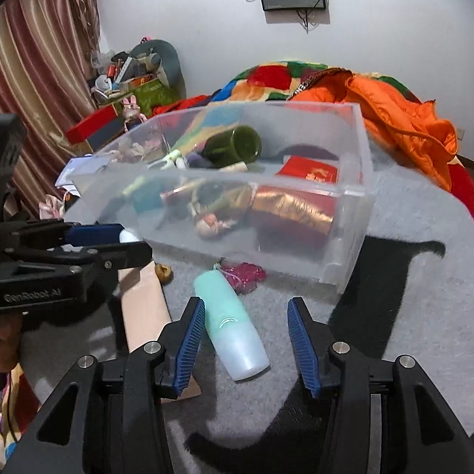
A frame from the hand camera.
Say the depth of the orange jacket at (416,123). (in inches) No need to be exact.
12in
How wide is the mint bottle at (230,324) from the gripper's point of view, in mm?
25mm
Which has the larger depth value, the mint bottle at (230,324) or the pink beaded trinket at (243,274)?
The pink beaded trinket
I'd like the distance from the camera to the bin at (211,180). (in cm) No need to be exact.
11cm
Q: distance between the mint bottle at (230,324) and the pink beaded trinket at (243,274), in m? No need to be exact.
0.04m
